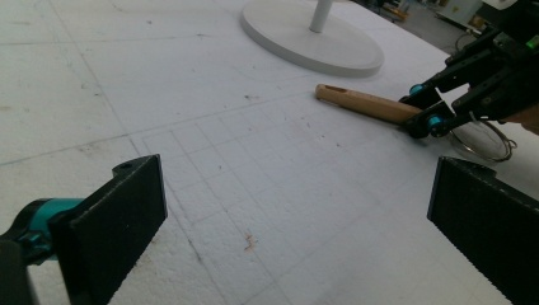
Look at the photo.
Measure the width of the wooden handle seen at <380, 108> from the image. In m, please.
Around 0.020 m, I'd say.
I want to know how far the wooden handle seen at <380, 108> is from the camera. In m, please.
Roughly 0.270 m.
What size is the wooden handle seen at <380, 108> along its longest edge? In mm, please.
98 mm end to end.
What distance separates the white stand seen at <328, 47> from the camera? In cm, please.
Approximately 35.4 cm.
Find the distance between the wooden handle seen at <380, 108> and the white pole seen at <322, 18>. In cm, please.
About 17.5 cm apart.
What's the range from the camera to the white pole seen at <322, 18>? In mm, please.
371 mm or so.
